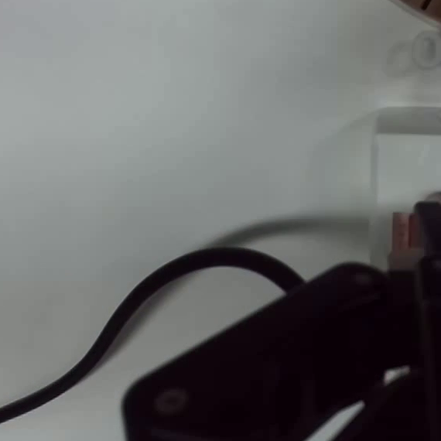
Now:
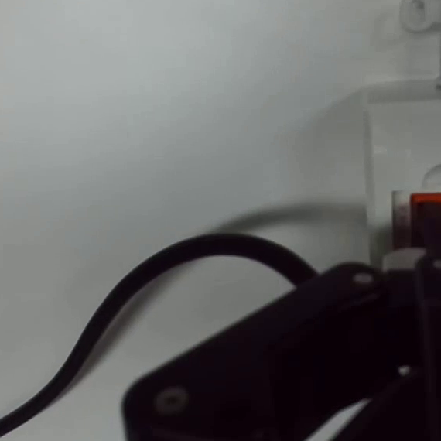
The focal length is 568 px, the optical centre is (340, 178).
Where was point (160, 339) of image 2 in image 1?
[175, 333]
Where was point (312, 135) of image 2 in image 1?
[322, 154]
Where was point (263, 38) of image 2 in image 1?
[278, 63]
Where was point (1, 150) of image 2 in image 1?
[32, 156]
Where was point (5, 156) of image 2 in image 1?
[36, 162]
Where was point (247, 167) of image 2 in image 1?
[259, 180]
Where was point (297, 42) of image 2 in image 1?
[310, 67]
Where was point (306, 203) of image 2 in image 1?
[314, 215]
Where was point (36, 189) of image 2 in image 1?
[64, 193]
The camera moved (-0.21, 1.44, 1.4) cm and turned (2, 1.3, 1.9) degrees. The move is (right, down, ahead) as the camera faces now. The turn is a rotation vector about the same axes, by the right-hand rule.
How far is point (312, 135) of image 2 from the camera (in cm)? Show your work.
Match in image 1: (322, 154)
Lens distortion: small
Corrected for the turn = (322, 154) rotated by (-2, -1.3, -1.9) degrees = (309, 175)
Disparity in y = 175 - 135 = 40 px
Pixels from centre = 175 - 178 = -3 px
Depth = (focal length × move down - pixels from centre × move ahead) / disparity = (568 × 1.44 - (-3) × 1.4) / 40 = (817.92 - (-4.2)) / 40 = 822.12 / 40 = 20.6 cm
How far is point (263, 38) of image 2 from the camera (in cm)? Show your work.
Match in image 1: (278, 63)
Lens distortion: small
Corrected for the turn = (278, 63) rotated by (-2, -1.3, -1.9) degrees = (262, 86)
Disparity in y = 86 - 38 = 48 px
Pixels from centre = 86 - 178 = -92 px
Depth = (focal length × move down - pixels from centre × move ahead) / disparity = (568 × 1.44 - (-92) × 1.4) / 48 = (817.92 - (-128.8)) / 48 = 946.72 / 48 = 19.7 cm
